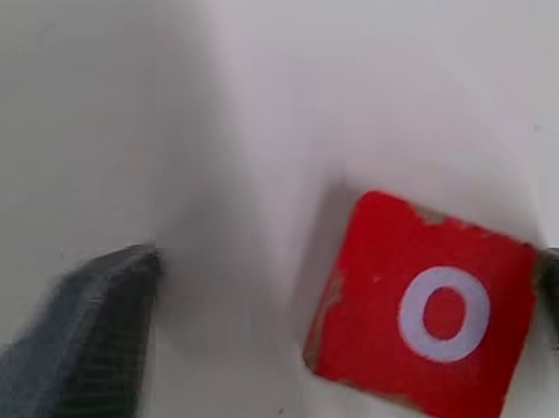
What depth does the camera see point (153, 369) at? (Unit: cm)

About 9.8 cm.

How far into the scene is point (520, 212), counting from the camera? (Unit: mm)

About 109 mm.

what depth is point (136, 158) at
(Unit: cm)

About 10.3 cm.

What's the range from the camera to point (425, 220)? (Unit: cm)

About 9.7 cm.

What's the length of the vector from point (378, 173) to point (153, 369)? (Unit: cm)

About 5.2 cm.

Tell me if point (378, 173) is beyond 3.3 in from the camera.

Yep.

